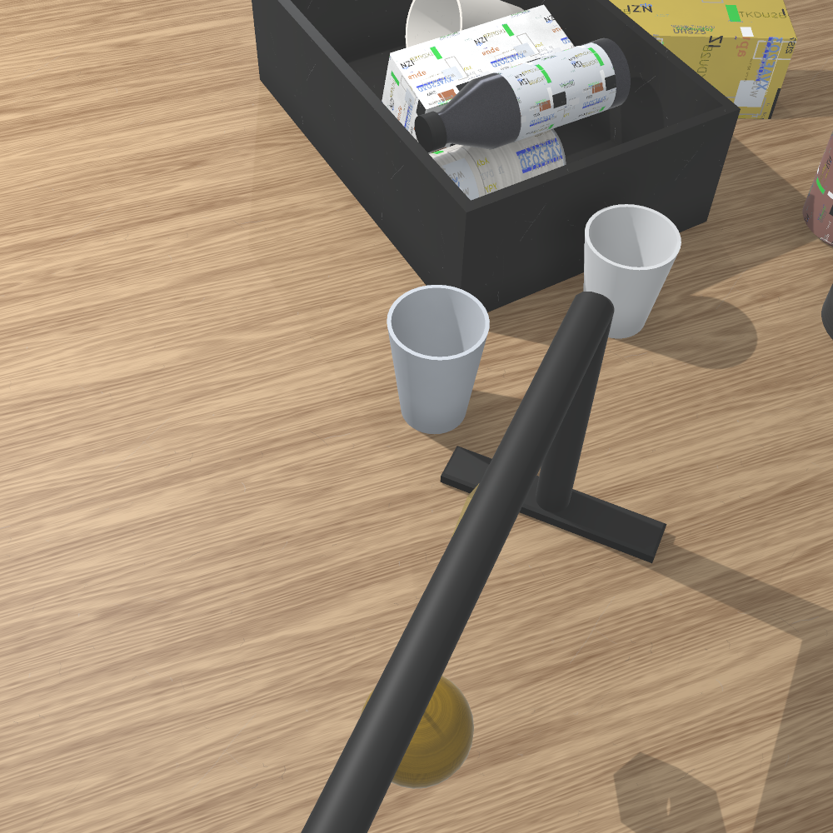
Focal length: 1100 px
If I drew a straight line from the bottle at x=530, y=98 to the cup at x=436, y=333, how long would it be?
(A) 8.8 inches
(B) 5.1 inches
A
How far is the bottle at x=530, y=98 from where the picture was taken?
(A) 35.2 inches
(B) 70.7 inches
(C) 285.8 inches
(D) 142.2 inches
A
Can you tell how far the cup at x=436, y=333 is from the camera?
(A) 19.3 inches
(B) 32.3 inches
B
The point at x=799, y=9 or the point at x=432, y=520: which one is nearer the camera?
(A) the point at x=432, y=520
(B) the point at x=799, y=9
A
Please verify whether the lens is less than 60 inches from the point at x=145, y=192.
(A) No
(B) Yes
B
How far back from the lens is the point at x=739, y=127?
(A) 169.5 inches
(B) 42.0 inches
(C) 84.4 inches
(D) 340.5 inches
B
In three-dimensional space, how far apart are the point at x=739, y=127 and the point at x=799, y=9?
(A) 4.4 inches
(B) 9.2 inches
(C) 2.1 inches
B
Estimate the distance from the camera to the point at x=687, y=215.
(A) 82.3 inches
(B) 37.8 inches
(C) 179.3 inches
B
